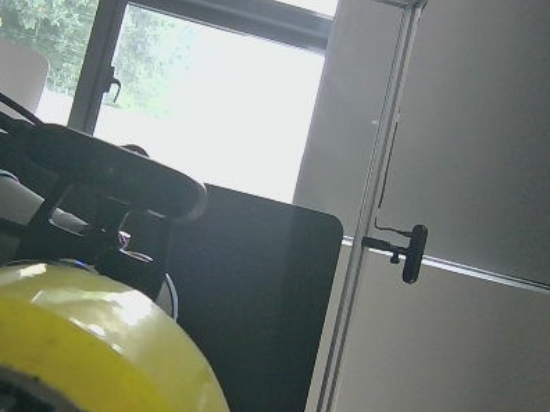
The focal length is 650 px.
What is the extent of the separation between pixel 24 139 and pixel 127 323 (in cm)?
20.9

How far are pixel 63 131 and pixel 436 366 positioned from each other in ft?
7.950

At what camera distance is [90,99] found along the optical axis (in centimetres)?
275.8

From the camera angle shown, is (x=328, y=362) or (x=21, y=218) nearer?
(x=21, y=218)

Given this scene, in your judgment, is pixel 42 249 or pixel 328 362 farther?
pixel 328 362

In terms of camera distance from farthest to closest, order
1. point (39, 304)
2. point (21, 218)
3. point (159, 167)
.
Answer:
1. point (21, 218)
2. point (159, 167)
3. point (39, 304)

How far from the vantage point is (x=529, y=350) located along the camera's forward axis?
102.25 inches

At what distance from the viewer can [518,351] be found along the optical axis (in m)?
2.588

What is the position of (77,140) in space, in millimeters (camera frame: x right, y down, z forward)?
(-94, -31, 301)

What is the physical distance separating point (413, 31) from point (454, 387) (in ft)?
5.205

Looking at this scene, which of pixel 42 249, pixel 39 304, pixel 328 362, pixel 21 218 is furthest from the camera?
pixel 328 362

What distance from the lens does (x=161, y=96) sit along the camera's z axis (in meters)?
2.809

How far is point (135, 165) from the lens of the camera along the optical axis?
0.305 m

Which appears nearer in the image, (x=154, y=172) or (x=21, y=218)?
(x=154, y=172)

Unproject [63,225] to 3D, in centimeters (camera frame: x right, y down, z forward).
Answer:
(-12.2, 1.1, 36.4)

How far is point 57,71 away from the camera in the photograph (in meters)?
2.769

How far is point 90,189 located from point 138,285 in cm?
6.1

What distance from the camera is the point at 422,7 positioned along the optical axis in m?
1.406

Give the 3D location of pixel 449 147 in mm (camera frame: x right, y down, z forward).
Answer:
(694, -234, 2638)

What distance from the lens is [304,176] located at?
8.313 feet

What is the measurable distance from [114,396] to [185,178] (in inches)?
8.14

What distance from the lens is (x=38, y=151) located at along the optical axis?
0.303 metres
